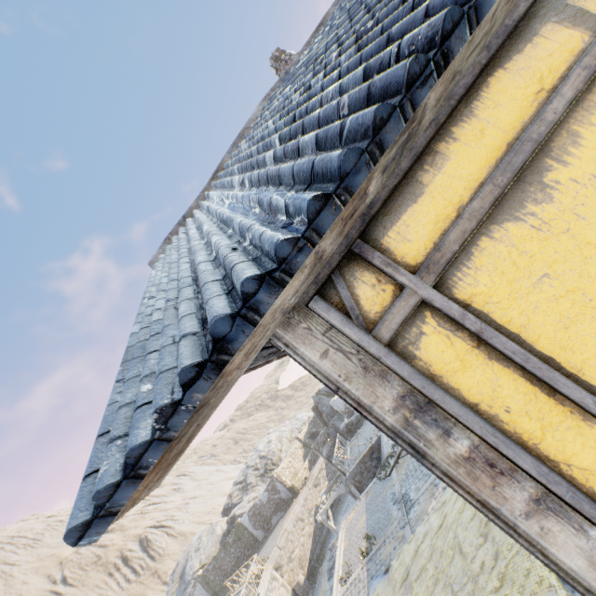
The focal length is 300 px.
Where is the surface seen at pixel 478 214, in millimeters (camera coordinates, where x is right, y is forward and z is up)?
(906, 1499, 419)

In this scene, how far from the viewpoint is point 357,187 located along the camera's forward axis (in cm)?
110

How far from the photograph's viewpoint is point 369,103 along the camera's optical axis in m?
1.22

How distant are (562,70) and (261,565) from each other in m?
31.2

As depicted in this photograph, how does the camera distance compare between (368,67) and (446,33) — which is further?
(368,67)

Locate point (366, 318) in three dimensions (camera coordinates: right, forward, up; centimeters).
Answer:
(37, 159, -11)

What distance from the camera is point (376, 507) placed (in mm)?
13500

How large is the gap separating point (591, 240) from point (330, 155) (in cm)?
134

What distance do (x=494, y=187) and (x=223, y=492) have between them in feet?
273

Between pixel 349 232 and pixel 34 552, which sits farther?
pixel 34 552

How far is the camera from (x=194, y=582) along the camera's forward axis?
100 ft

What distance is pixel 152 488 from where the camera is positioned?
4.76 ft

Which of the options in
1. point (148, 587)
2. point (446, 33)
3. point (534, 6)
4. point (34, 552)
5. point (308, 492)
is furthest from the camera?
point (34, 552)

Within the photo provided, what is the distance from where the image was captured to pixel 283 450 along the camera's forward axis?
135 ft

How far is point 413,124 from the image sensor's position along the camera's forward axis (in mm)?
1218

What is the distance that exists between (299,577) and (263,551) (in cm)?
665

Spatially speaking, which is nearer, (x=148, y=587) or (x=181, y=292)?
(x=181, y=292)

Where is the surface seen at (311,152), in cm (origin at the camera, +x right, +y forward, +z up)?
(7, 151, 74)

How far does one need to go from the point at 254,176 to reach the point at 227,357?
59.7 inches

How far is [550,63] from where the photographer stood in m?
1.52

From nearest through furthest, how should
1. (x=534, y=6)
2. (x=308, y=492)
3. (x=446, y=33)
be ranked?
(x=446, y=33) < (x=534, y=6) < (x=308, y=492)

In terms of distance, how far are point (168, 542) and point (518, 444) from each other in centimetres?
7205

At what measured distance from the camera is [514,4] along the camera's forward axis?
1361 millimetres
